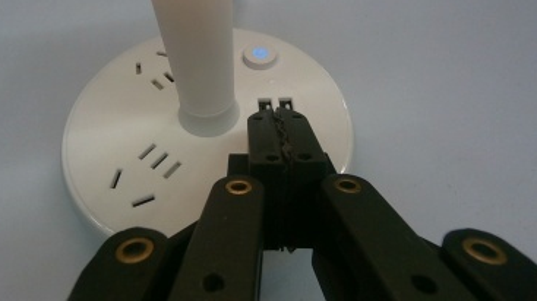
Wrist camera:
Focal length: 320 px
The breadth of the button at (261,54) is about 15 millimeters.
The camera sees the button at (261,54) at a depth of 146 millimeters.
